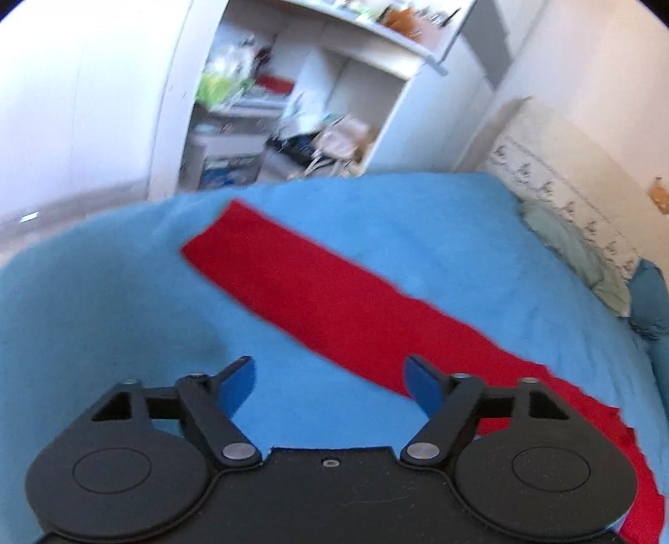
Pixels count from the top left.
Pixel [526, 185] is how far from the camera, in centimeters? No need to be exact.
131 cm

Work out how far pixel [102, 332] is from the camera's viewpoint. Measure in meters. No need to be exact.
0.15 m

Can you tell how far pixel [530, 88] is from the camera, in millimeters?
1191 mm

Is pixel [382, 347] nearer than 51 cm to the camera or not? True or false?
true

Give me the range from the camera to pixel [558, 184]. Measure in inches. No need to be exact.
47 in

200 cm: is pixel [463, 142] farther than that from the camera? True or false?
false

